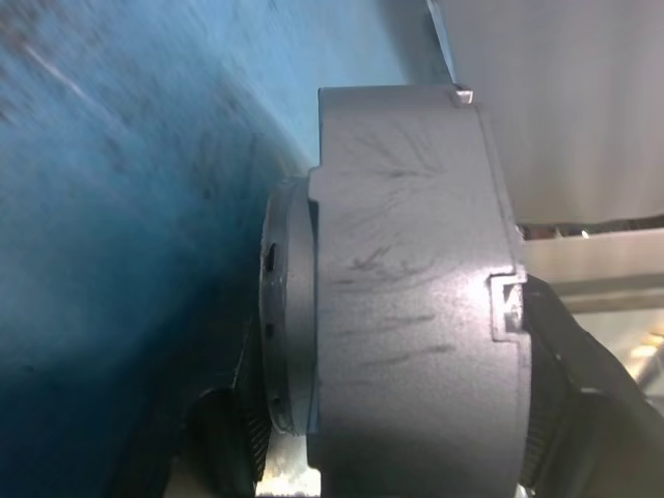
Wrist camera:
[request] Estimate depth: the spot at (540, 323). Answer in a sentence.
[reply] The depth is 6.8 cm.
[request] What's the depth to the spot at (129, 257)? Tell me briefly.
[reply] About 7.4 cm from the camera.
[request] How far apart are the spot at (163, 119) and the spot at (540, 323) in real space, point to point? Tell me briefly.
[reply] Somewhere around 8.5 cm.
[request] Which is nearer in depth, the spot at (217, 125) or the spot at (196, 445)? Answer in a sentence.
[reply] The spot at (196, 445) is nearer the lens.
